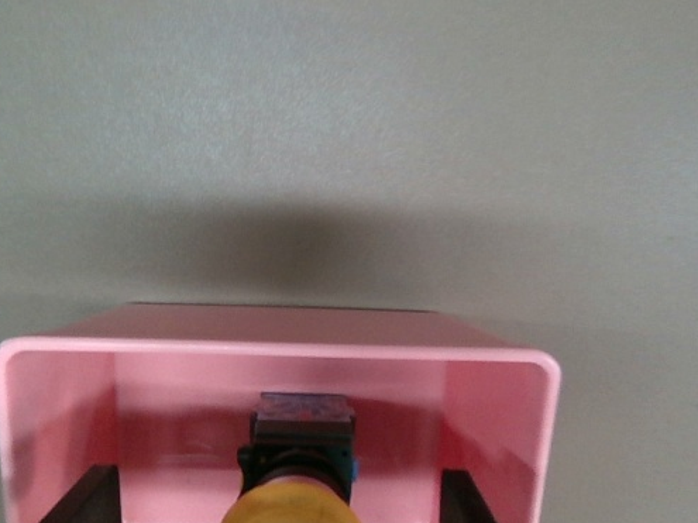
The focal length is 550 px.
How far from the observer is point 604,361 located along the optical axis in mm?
224

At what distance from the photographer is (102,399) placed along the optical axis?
18.6 cm

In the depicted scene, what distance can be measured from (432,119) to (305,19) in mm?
57

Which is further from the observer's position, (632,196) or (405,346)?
(632,196)

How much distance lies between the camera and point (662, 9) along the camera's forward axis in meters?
0.206

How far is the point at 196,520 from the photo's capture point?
0.692ft

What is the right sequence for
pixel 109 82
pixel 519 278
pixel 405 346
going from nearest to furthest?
pixel 405 346 < pixel 109 82 < pixel 519 278

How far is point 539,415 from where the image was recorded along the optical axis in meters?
0.151

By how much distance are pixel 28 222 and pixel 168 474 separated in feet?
0.355

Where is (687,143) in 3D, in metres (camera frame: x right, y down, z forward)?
(0.129, -0.045, 0.215)

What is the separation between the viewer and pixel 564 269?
0.709 ft

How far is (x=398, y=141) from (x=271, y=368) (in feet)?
0.317

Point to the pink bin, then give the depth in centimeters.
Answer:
(543, 423), 14.9 centimeters

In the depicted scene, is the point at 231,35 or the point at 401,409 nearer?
the point at 231,35

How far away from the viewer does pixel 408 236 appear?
0.206 meters

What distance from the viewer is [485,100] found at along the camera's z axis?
203mm

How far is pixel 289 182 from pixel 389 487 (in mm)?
128

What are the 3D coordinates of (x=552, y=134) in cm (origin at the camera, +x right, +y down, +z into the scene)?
(7.5, -4.7, 20.8)
